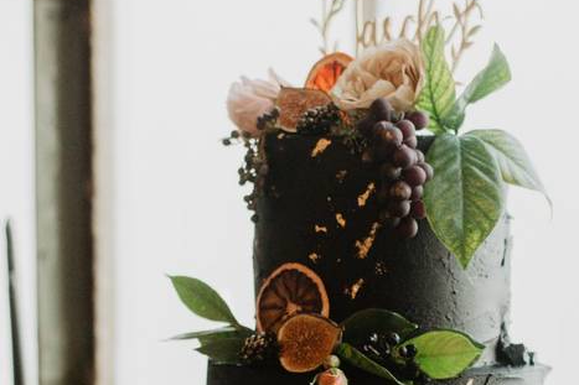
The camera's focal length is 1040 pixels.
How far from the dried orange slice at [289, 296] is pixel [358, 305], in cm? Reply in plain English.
My estimate is 4.0 centimetres.
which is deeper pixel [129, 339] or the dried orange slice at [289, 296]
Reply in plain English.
I'd go with pixel [129, 339].
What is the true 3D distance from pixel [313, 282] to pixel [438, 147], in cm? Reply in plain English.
About 10.3 centimetres, straight-line.
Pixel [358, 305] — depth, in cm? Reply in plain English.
It's roughly 57.8 centimetres from the lens.
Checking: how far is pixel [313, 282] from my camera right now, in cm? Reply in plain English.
Somewhere near 58.1 centimetres.
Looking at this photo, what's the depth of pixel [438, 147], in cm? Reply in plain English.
I'd estimate 57.5 centimetres.
